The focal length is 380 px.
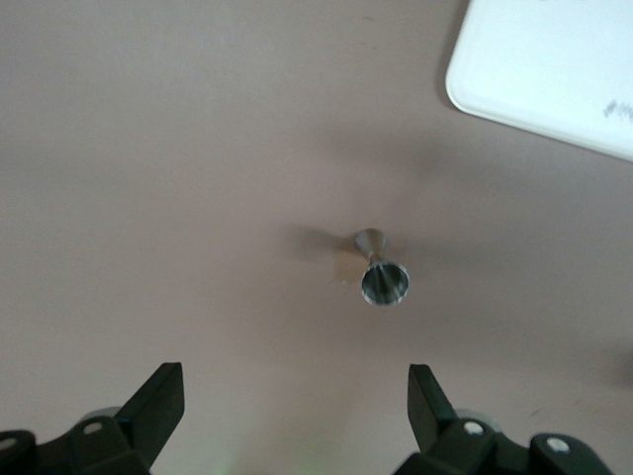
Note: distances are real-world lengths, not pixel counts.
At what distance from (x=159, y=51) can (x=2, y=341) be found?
0.449m

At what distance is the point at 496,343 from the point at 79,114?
0.604m

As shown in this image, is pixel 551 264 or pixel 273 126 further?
pixel 551 264

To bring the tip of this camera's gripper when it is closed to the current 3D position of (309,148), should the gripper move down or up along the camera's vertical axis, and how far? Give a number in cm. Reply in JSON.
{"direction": "up", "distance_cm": 16.9}

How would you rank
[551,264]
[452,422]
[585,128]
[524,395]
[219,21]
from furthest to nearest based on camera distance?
1. [524,395]
2. [551,264]
3. [585,128]
4. [219,21]
5. [452,422]

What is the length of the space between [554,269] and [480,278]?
3.88 inches

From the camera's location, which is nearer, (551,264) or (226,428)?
(551,264)

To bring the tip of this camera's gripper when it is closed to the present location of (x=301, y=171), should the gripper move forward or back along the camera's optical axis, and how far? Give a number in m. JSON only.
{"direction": "forward", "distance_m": 0.287}

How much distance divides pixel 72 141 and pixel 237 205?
0.199 meters

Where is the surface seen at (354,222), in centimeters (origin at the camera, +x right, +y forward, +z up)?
(4.3, 47.5, 2.4)

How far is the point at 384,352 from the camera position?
0.543m

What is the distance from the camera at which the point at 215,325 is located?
1.713 feet

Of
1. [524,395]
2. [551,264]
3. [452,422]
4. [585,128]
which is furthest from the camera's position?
[524,395]

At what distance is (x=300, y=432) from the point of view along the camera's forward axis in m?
0.593

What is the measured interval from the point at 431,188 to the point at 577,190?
180 mm

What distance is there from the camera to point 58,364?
0.540 metres

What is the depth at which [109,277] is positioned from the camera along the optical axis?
0.494 m

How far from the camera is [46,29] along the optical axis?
15.51 inches

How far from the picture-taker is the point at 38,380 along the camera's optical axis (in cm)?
54.9

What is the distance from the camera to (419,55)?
41.0 cm

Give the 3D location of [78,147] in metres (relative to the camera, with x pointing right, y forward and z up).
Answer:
(-0.277, 0.436, 0.108)

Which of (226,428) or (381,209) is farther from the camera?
(226,428)

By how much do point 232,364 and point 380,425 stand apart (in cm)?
24.7

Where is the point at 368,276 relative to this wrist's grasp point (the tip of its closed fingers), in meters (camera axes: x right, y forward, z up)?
(0.058, 0.214, 0.028)

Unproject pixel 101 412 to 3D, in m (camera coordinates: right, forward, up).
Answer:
(-0.309, 0.538, -0.241)

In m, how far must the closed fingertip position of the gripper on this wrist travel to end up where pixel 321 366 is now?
0.403

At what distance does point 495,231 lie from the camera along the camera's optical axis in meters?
0.482
